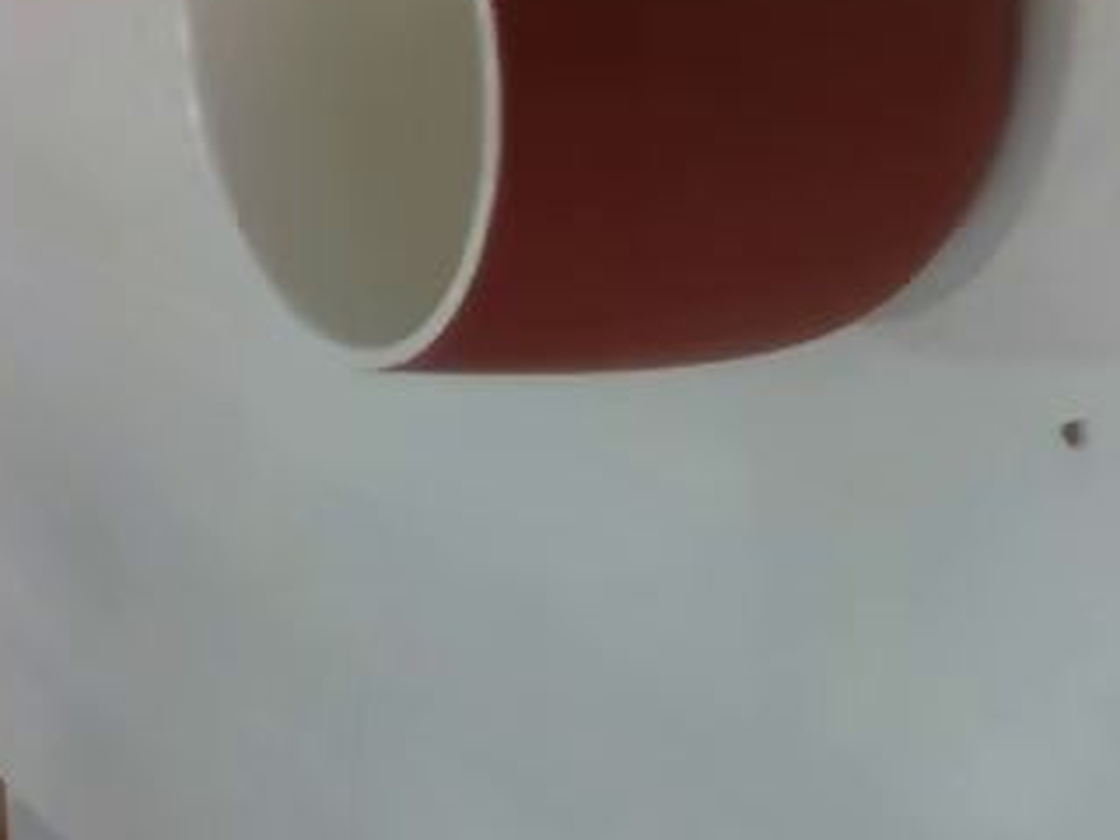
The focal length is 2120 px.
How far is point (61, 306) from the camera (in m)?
0.57
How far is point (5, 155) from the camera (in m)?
0.58
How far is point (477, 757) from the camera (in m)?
0.46
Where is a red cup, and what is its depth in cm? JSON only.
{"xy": [596, 75], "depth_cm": 24.6}
